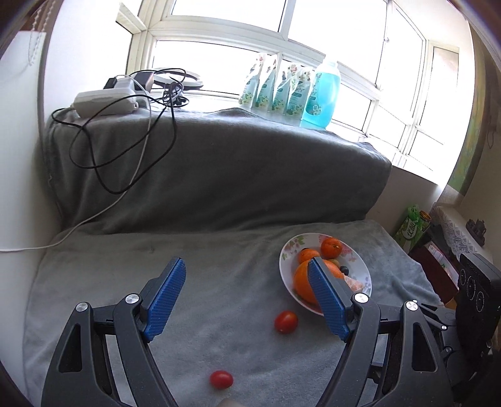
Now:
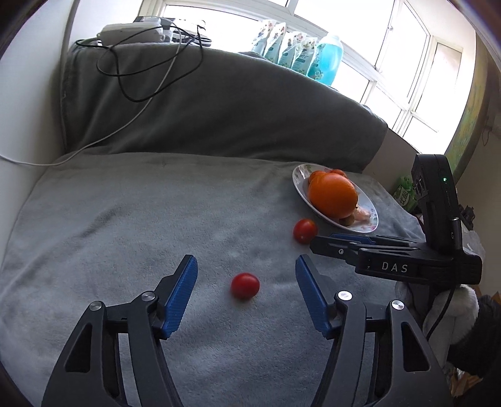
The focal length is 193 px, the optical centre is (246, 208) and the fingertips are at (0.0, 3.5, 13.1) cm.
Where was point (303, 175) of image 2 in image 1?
[293, 252]
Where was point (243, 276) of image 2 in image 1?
[220, 374]
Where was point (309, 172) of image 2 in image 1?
[300, 248]
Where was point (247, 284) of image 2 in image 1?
[222, 380]
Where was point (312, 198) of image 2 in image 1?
[295, 287]
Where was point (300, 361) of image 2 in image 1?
out of view
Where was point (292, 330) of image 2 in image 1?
out of view
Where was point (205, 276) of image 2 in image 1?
[190, 369]
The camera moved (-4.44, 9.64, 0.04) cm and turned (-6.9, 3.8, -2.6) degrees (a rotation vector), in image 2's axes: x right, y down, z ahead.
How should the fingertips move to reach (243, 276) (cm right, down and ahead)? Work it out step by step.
Match in image 1: (220, 374)
Lens distortion: too large to triangulate
Estimated depth: about 16.2 cm
Right of the camera: about -0.3 cm
Down from the camera: about 6.0 cm
Offset = (right, down, depth) - fingertips = (-0.3, 6.0, 16.2) - (0.0, 3.5, 13.1) = (-0.3, 2.5, 3.1) cm
Would the fingertips close on that exact spot? no
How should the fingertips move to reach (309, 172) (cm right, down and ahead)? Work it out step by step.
Match in image 1: (300, 248)
Lens distortion: small
With the camera's turn undone = (300, 248) rotated by (6.9, -3.8, 2.6) degrees = (284, 226)
Parallax in y = 226 - 172 = 54 px
Pixels from centre = 226 - 208 = 18 px
Depth = (focal length * move down - pixels from centre * move ahead) / parallax = (193 * 9.64 - 18 * 0.04) / 54 = (1860.52 - 0.72) / 54 = 1859.8 / 54 = 34.4 cm
Right of the camera: about 11.8 cm
Down from the camera: about -6.6 cm
Offset = (right, down, depth) - fingertips = (11.8, -6.6, 34.4) - (0.0, 3.5, 13.1) = (11.8, -10.1, 21.3) cm
Would the fingertips close on that exact spot? no
